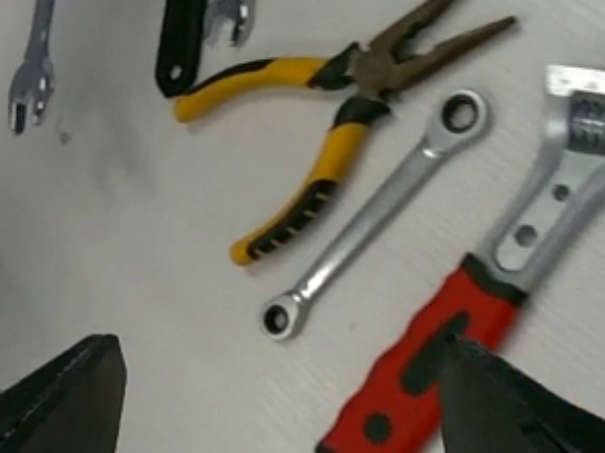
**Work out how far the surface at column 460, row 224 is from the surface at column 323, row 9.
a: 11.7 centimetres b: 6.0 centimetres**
a

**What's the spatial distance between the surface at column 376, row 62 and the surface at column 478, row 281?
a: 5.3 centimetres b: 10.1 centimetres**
b

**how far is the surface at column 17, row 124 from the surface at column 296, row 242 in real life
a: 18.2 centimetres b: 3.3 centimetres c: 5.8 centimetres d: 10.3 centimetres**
a

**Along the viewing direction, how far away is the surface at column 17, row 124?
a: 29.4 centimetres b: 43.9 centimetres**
b

